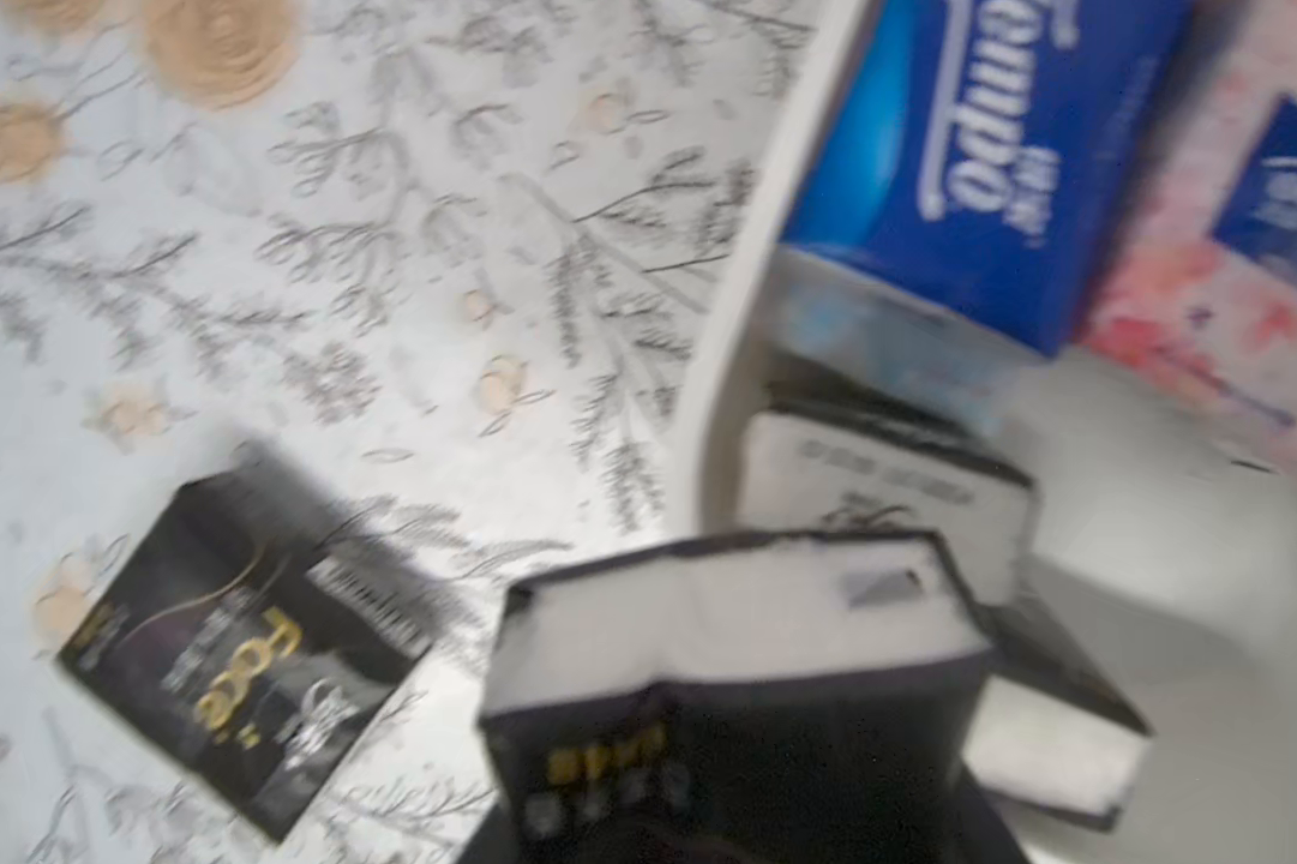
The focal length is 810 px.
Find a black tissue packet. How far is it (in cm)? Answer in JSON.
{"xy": [251, 639], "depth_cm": 17.1}
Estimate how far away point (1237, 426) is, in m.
0.140
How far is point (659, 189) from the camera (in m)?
0.197
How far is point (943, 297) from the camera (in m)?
0.137
